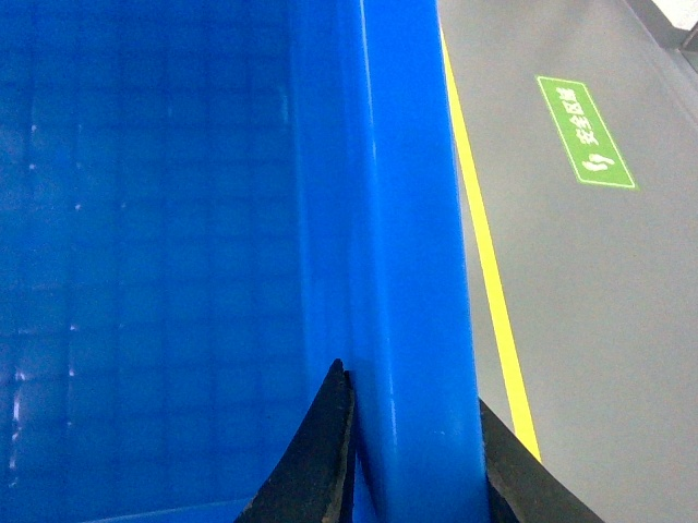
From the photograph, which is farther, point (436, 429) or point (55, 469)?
point (55, 469)

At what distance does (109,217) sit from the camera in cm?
22.0

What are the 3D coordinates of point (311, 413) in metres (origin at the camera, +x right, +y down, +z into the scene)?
(-0.008, 0.024, 0.074)

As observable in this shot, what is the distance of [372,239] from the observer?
0.07 m

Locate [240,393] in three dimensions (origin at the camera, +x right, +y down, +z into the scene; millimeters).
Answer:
(-57, 60, 213)

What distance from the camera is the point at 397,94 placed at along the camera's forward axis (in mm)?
74

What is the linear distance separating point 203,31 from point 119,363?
19.2cm

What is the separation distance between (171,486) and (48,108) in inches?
7.86

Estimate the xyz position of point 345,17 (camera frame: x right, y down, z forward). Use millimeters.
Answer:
(-2, -49, 84)

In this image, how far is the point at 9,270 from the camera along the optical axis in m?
0.21

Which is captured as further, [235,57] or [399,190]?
[235,57]

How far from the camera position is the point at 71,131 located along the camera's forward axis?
0.734 feet

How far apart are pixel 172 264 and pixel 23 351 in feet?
0.25

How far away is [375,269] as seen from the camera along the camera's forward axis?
0.230 ft

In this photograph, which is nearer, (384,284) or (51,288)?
(384,284)

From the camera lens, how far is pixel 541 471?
0.208 feet

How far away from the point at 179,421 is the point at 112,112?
162 mm

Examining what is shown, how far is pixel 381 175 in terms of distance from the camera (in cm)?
7.1

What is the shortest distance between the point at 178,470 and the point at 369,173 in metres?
0.19

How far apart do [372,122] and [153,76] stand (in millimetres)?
213

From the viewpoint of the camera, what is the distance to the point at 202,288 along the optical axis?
219 mm
